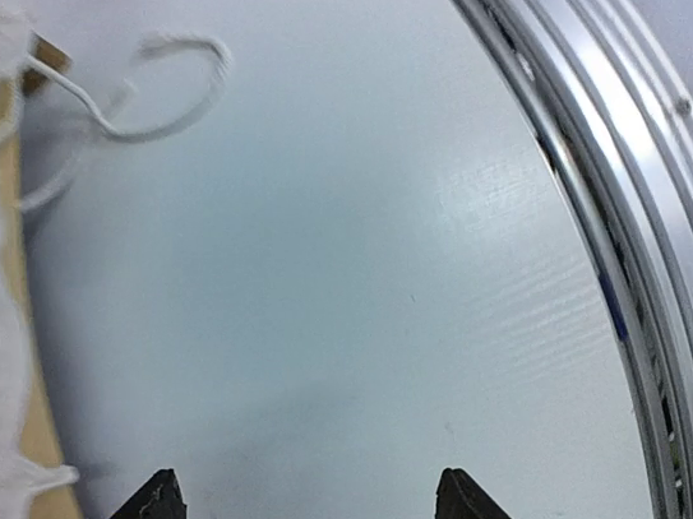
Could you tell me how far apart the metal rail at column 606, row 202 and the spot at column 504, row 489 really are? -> approximately 17.7 cm
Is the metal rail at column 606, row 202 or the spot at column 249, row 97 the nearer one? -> the metal rail at column 606, row 202
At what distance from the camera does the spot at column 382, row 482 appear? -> approximately 22.9 cm
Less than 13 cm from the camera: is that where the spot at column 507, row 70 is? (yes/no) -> no
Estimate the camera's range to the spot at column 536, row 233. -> approximately 23.0 cm
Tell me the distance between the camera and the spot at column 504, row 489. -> approximately 21.9 cm
